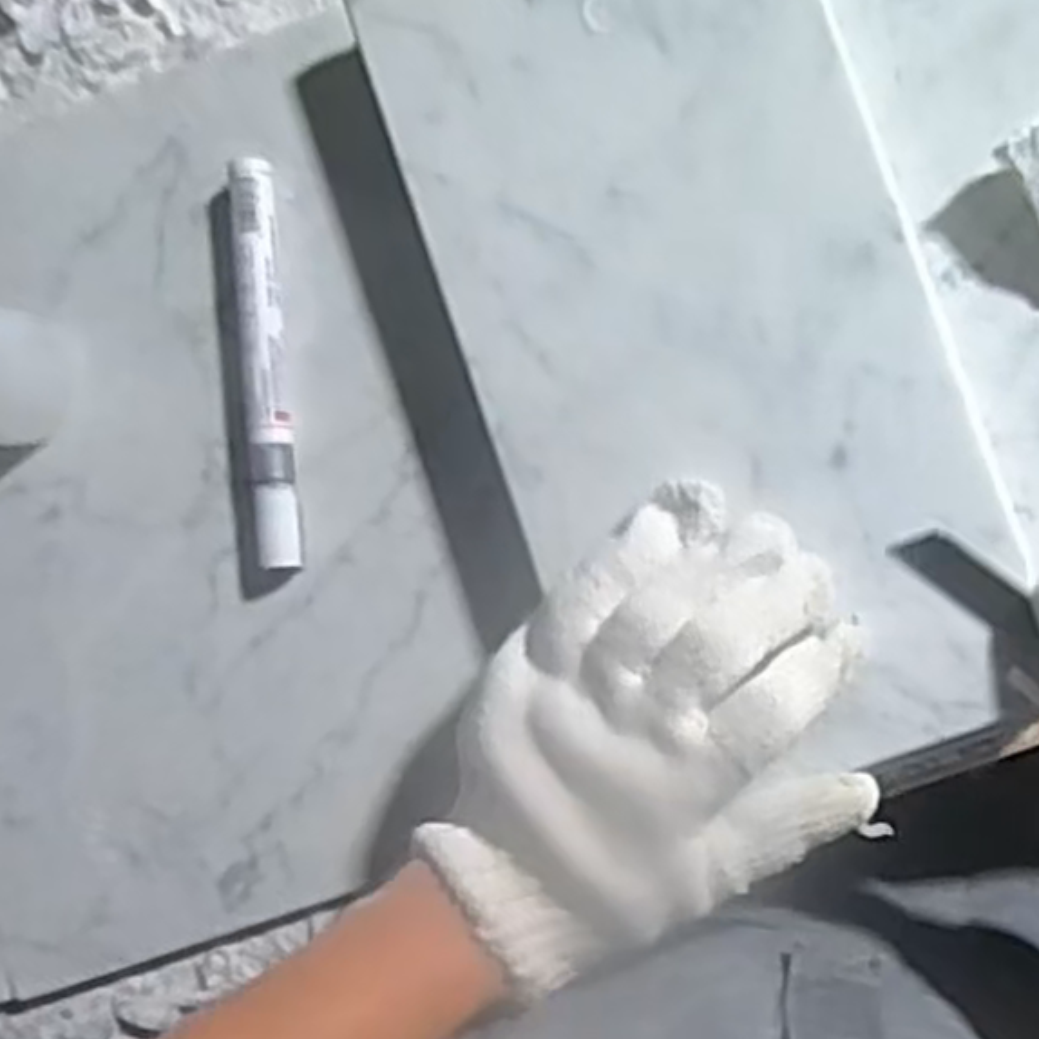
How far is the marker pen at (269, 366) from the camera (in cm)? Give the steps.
Opposite edges: (247, 158), (279, 574)
True span across the view ≈ 14.8 cm
Span in the image = √((279 - 247)² + (574 - 158)²) = 417 px
Focal length ≈ 1340 px
Distance from the camera = focal length · true span / span in the image = 1340 · 14.8 / 417 = 47.6 cm
